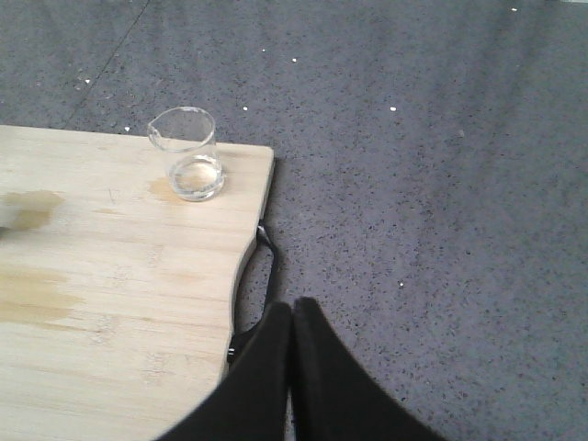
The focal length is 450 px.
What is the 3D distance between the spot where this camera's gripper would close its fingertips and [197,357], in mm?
185

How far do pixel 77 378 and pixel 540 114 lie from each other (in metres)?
0.460

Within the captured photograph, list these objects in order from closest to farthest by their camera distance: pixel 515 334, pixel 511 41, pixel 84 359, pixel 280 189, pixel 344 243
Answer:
pixel 84 359 < pixel 515 334 < pixel 344 243 < pixel 280 189 < pixel 511 41

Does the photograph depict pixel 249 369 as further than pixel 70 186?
No

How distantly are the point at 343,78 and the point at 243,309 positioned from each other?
292 millimetres

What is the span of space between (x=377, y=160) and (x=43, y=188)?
0.287 metres

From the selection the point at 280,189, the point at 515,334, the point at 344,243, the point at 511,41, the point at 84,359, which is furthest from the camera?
the point at 511,41

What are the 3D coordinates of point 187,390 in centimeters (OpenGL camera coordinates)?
(-6.5, -10.7, -26.8)

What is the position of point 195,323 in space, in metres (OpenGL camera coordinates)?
(-0.067, -0.074, -0.295)

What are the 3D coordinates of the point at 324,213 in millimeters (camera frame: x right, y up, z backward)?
(23, -2, -376)

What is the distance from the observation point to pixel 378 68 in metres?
0.508

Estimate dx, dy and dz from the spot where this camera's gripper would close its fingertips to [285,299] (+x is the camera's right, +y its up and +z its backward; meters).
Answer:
(-0.010, -0.033, -0.209)

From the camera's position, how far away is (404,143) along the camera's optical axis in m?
0.429

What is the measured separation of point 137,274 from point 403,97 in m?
0.317

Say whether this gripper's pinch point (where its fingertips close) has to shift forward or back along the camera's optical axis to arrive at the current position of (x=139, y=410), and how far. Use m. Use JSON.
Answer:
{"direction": "forward", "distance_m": 0.144}

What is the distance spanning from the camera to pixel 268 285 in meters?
0.319

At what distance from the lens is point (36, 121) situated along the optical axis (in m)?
0.456

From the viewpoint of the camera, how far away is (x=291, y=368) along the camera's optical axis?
101 millimetres

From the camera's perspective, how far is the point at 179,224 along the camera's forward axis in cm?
34.8

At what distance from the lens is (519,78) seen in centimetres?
49.2

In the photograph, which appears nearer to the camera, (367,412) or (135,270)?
(367,412)

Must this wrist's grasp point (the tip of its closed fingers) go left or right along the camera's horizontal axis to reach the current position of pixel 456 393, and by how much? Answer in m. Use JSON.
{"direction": "right", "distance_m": 0.098}

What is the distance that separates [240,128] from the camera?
1.466 feet

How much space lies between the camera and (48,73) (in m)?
0.509

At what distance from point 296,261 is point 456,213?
0.140 m

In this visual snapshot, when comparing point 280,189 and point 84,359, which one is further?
point 280,189

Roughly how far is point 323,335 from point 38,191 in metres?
0.358
